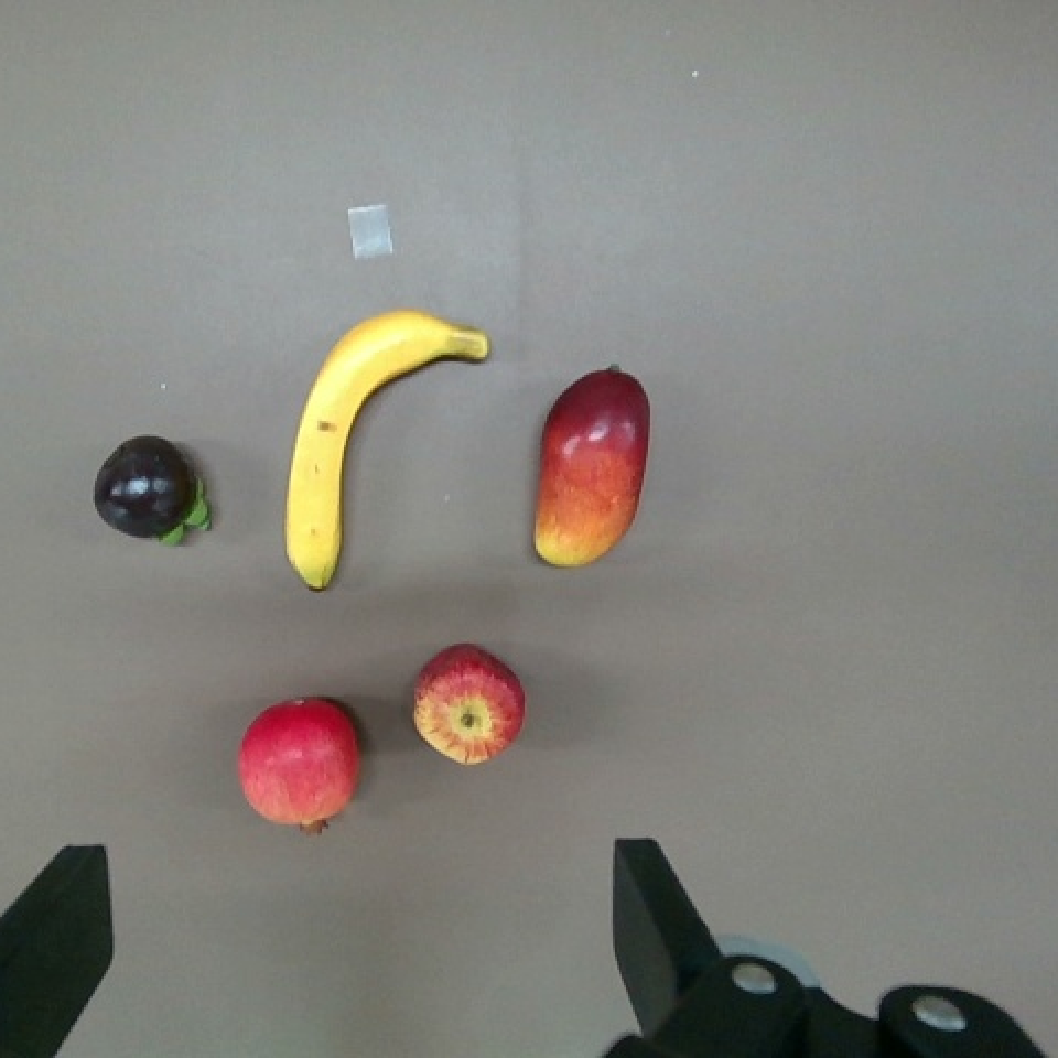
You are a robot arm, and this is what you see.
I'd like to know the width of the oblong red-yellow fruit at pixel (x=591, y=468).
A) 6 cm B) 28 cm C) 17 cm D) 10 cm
A) 6 cm
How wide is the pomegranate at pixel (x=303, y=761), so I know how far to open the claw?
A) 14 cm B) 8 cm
B) 8 cm
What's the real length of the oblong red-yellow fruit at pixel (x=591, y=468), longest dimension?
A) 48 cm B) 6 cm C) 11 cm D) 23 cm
C) 11 cm
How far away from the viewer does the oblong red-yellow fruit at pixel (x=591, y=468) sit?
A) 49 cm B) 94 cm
A) 49 cm
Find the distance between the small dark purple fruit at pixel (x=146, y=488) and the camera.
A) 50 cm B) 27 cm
A) 50 cm
